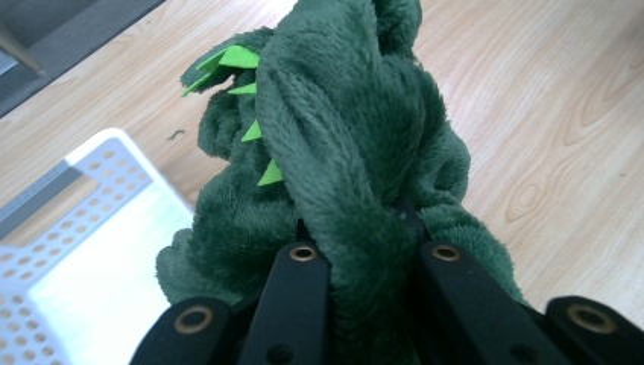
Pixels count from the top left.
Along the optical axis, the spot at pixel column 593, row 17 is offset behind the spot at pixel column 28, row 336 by 0.092 m.
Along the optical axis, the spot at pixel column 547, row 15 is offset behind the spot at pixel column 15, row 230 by 0.085 m.
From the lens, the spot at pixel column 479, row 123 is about 0.319 m away.
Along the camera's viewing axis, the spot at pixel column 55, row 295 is 0.292 m out.
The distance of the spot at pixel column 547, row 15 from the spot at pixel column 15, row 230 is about 0.556 m.
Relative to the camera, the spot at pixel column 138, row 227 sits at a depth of 0.308 m.
